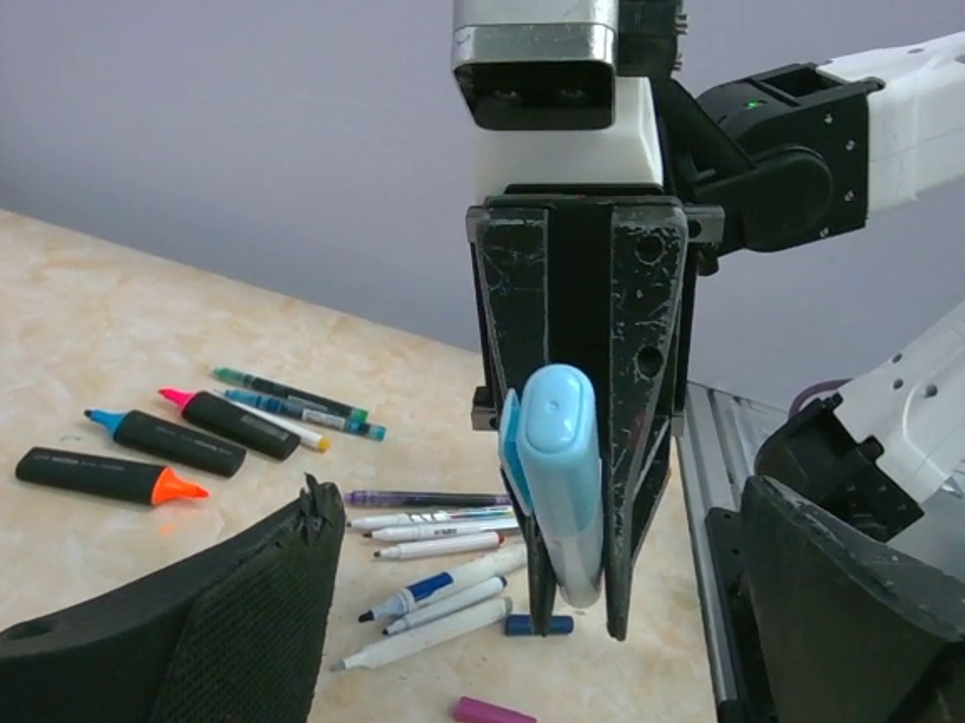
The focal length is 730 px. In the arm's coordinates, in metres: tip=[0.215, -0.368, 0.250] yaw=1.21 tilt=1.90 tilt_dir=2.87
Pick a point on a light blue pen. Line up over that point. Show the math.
Light blue pen: pixel (552, 464)
Where the gripper would land: (546, 495)
Offset right in the image ≈ -0.002 m
Offset up in the image ≈ -0.004 m
Image right, in the arm's axes = (cos(yaw), sin(yaw)) = (cos(1.21), sin(1.21)) = (0.353, 0.936)
Image up, in the arm's axes = (-sin(yaw), cos(yaw)) = (-0.936, 0.353)
Move = offset right * image right + offset up * image up = -0.002 * (0.353, 0.936) + (-0.004) * (-0.936, 0.353) = (0.003, -0.003) m
New position = tip + move = (0.215, -0.368) + (0.003, -0.003) = (0.218, -0.371) m
Distance to move = sqrt(0.003^2 + (-0.003)^2) = 0.004 m
Lined up before the move (within 0.02 m)? 0.004 < 0.02, so yes
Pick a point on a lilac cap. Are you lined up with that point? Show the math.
Lilac cap: pixel (478, 712)
Where the gripper would land: (546, 495)
Offset right in the image ≈ 0.025 m (measured parallel to the ground, though from here the point appears left of the landing spot)
Offset up in the image ≈ 0.116 m (measured parallel to the ground, though from here the point appears below the landing spot)
Image right, in the arm's axes = (cos(yaw), sin(yaw)) = (cos(1.21), sin(1.21)) = (0.353, 0.936)
Image up, in the arm's axes = (-sin(yaw), cos(yaw)) = (-0.936, 0.353)
Move = offset right * image right + offset up * image up = 0.025 * (0.353, 0.936) + 0.116 * (-0.936, 0.353) = (-0.100, 0.064) m
New position = tip + move = (0.215, -0.368) + (-0.100, 0.064) = (0.115, -0.304) m
Distance to move = sqrt((-0.100)^2 + 0.064^2) = 0.119 m
Lined up (within 0.02 m)? 0.119 >= 0.02, so no
